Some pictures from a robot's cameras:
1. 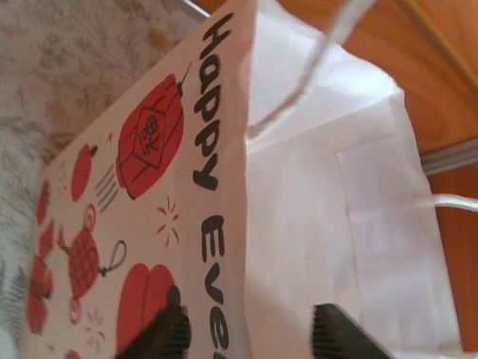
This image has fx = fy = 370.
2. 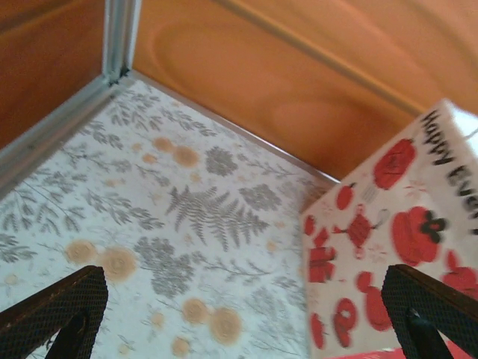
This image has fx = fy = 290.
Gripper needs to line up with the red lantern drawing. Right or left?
Right
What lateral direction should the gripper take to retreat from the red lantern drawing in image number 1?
Right
